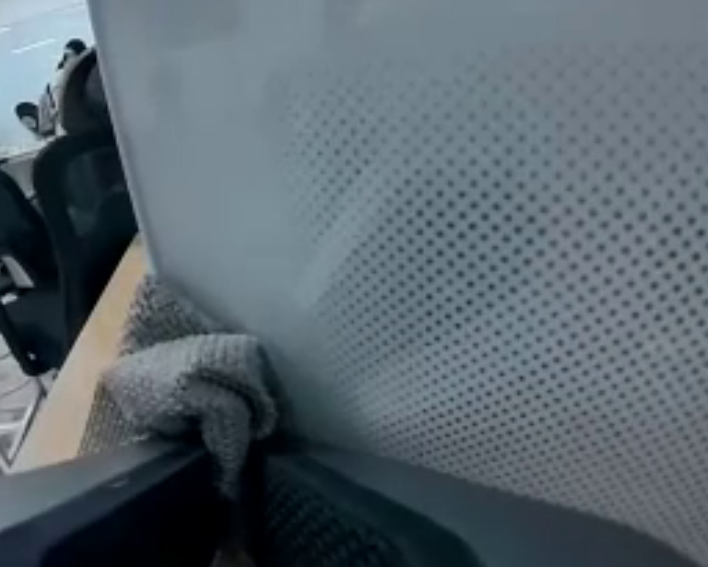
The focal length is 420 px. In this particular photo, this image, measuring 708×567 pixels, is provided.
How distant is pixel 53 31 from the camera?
370.8 cm

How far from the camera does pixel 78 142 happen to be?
57.4cm

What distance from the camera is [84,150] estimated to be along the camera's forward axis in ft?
1.950

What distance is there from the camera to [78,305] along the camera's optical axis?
0.784 metres

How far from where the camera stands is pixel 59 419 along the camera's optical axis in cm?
27.8

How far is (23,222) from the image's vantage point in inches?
43.00

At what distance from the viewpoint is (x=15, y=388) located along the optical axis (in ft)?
4.549

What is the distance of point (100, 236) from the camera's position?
0.745m

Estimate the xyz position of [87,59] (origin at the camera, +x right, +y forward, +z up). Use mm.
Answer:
(-436, 550, 380)

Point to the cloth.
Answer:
[192,391]
